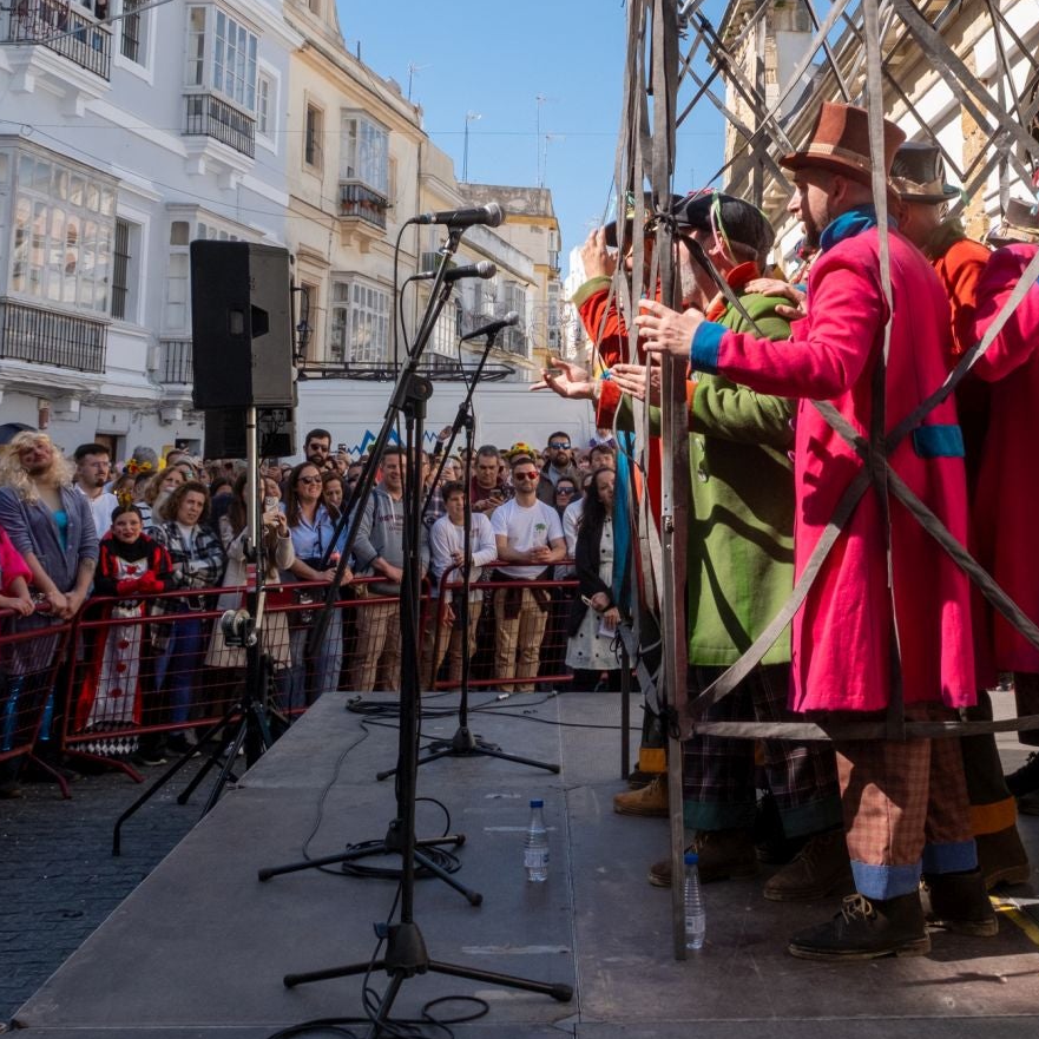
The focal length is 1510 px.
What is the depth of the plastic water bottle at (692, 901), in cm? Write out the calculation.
Edge pixels: (694, 848), (694, 953)
Real span parallel to the image plane: about 25.5 cm
Span in the image = 953 - 848 = 105 px
Depth = focal length * real span / span in the image = 1510 * 25.5 / 105 = 366.7 cm
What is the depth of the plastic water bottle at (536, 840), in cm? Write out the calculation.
Edge pixels: (536, 798), (536, 883)
Real span parallel to the image plane: about 23.7 cm
Span in the image = 883 - 798 = 85 px
Depth = focal length * real span / span in the image = 1510 * 23.7 / 85 = 421.0 cm
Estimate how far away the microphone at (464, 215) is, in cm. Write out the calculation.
Edge pixels: (411, 219), (505, 214)
Real span parallel to the image plane: about 25.1 cm
Span in the image = sqrt((505 - 411)^2 + (219 - 214)^2) = 94 px
Depth = focal length * real span / span in the image = 1510 * 25.1 / 94 = 403.2 cm
